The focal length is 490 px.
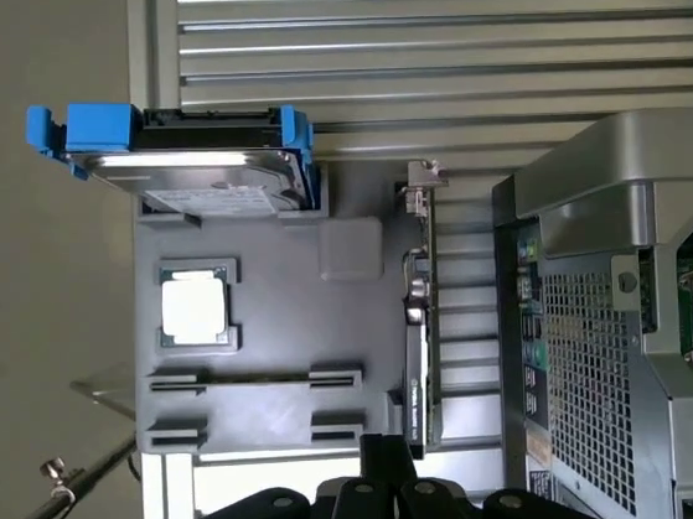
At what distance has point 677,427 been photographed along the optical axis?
189 millimetres

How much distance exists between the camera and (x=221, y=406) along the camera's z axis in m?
0.342

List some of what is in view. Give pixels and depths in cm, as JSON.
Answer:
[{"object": "processor chip", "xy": [195, 307], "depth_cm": 33.2}, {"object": "gpu", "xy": [422, 336], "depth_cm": 27.1}, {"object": "grey parts tray", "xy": [273, 325], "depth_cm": 34.7}, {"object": "hard drive", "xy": [192, 171], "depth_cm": 22.0}]

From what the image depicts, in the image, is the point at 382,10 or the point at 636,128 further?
the point at 382,10

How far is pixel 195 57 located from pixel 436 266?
0.786ft

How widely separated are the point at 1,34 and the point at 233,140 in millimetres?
1389

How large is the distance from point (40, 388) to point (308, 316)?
1111mm

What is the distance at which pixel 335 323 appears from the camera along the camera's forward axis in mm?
350

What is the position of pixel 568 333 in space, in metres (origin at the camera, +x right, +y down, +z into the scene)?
(0.126, 0.042, 0.276)

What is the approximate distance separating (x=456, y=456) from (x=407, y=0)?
0.345 m

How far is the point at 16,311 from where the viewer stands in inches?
46.11

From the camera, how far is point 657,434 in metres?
0.197

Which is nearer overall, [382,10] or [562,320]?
[562,320]

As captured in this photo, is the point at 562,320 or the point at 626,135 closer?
the point at 626,135

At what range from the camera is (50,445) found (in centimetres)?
115.1

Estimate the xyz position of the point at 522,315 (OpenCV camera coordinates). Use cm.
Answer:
(12.3, 3.9, 33.9)

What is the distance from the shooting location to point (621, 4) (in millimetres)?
379

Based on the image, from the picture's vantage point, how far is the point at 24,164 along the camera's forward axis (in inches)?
47.11
